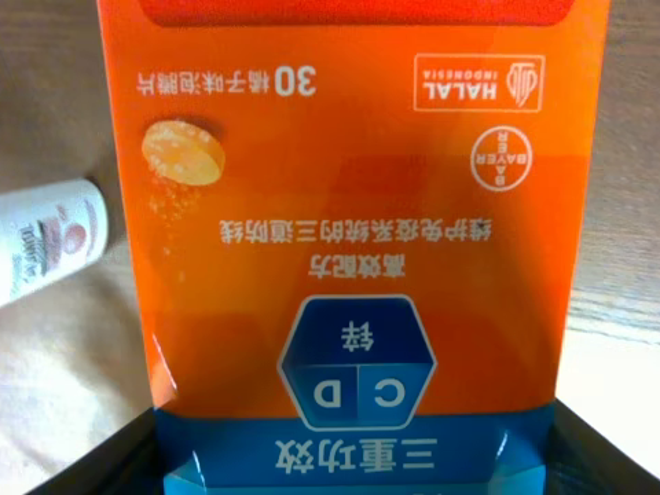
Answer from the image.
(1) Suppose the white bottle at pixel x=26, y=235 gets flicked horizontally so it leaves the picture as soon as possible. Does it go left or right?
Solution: left
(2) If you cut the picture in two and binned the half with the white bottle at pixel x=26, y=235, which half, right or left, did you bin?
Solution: left
